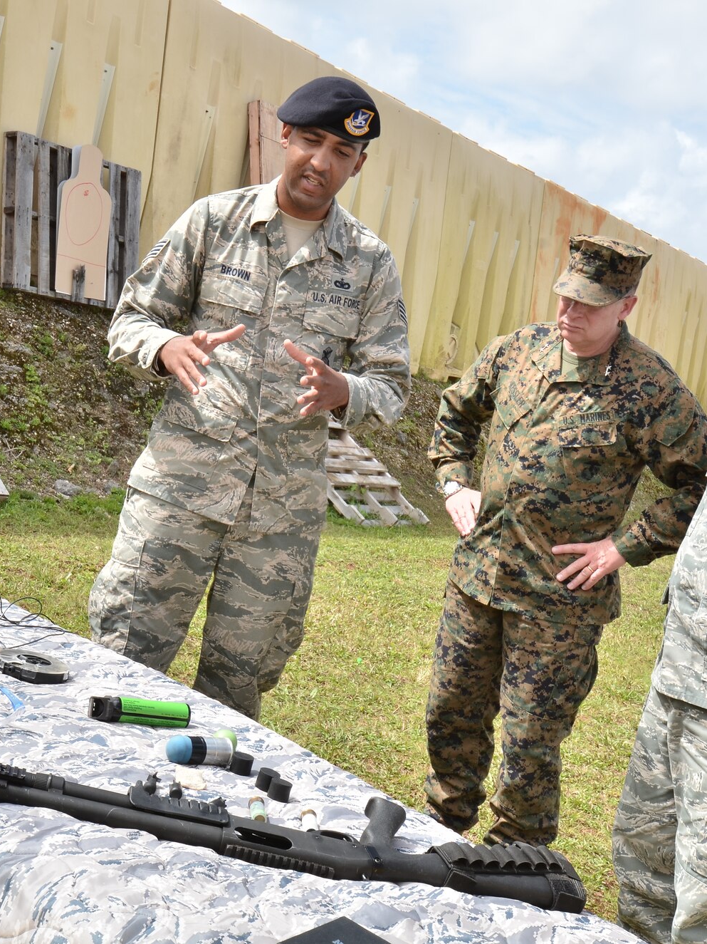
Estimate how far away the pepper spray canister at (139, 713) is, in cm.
194.3
